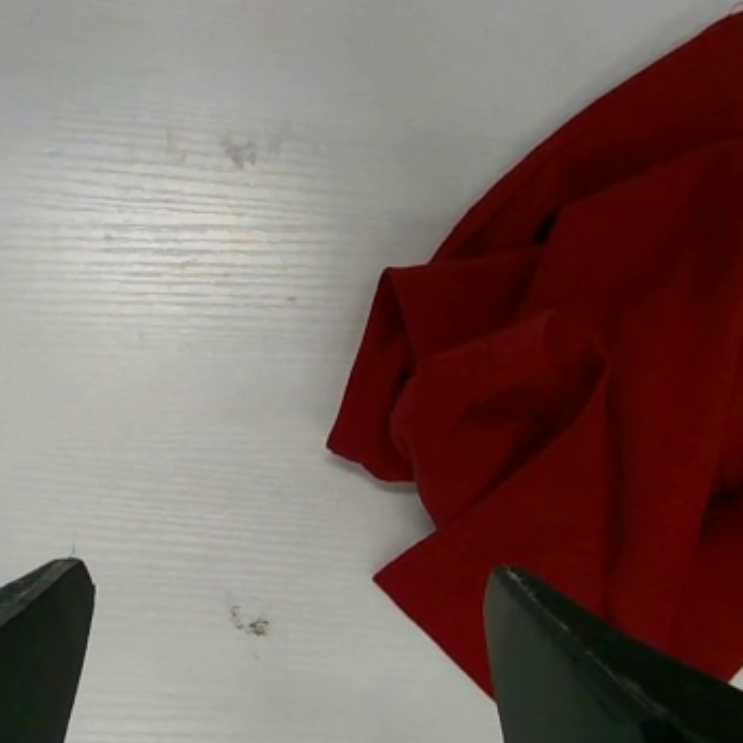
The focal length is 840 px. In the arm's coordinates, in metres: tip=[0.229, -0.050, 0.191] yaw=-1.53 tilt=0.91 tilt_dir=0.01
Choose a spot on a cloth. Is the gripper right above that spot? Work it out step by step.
Cloth: at (690, 381)
Spot straight below the gripper: (281, 541)
Gap right in the image ≈ 0.142 m
Gap up in the image ≈ 0.058 m
Image right, in the arm's axes = (cos(yaw), sin(yaw)) = (cos(-1.53), sin(-1.53)) = (0.041, -0.999)
Image up, in the arm's axes = (-sin(yaw), cos(yaw)) = (0.999, 0.041)
Move = gap right × image right + gap up × image up = 0.142 × (0.041, -0.999) + 0.058 × (0.999, 0.041) = (0.064, -0.139) m
Goal = tip + move = (0.229, -0.050) + (0.064, -0.139) = (0.293, -0.189) m
Distance to move = √(0.064² + (-0.139)²) = 0.153 m
Lined up (within 0.02 m)? 0.153 ≥ 0.02, so no
